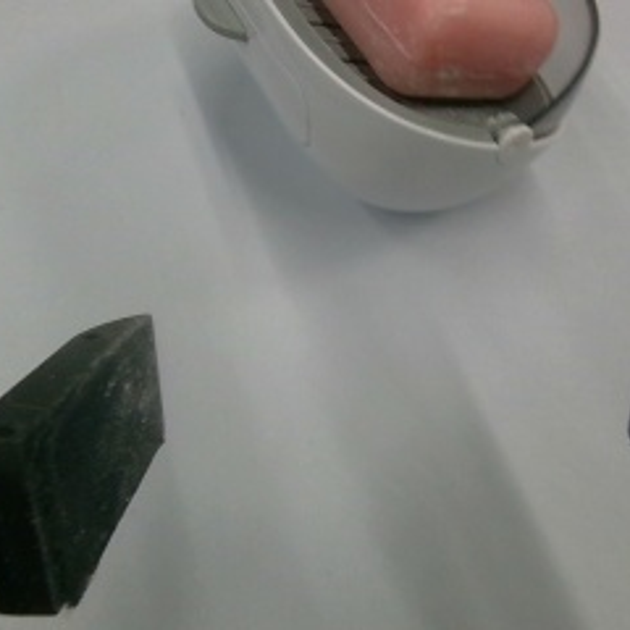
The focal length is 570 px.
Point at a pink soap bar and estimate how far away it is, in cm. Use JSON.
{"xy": [450, 48], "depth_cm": 13.5}
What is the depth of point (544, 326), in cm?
16.5
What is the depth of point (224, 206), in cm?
18.6
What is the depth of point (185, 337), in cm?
16.7
